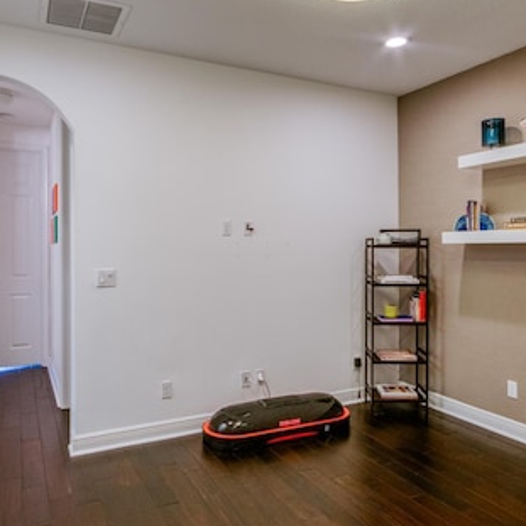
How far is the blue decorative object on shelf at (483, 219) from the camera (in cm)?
350.2
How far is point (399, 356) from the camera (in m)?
4.062
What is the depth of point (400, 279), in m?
3.939
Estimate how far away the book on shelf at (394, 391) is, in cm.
396.3
